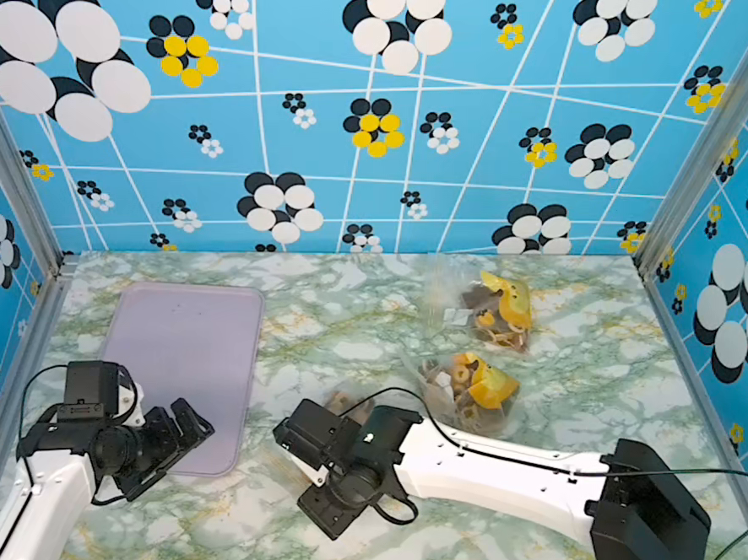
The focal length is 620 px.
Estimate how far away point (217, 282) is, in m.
1.19
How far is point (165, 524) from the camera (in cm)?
90.2
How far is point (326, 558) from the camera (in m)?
0.87
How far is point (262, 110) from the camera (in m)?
1.02
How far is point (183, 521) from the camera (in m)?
0.90
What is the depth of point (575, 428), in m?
1.00
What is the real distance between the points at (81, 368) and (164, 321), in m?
0.46
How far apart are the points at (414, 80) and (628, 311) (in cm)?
58.2
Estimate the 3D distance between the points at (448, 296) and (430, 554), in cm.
47.8
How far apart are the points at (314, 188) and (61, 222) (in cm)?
49.4
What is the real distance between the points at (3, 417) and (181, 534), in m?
0.41
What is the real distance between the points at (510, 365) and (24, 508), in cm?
81.0
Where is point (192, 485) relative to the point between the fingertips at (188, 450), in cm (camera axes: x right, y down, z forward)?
-0.9, 6.9, 7.7
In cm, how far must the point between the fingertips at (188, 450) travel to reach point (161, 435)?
10.4
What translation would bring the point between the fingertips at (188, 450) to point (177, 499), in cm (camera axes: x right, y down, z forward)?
-2.9, 8.7, 6.3
